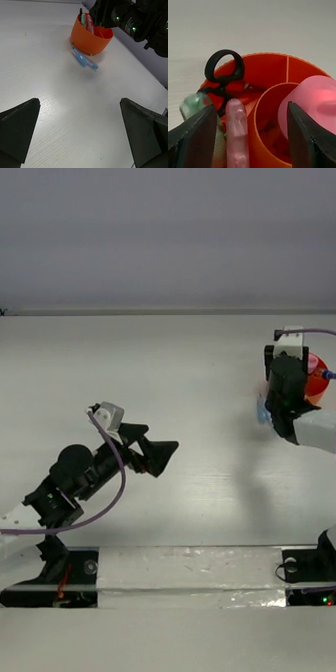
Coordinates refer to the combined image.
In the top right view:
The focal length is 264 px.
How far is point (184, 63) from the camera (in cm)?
31.4
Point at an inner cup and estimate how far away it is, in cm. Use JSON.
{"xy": [269, 115], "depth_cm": 19.5}
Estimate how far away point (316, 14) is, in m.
0.421
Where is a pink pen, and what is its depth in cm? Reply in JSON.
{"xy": [238, 148], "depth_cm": 17.5}
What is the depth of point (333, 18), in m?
0.427
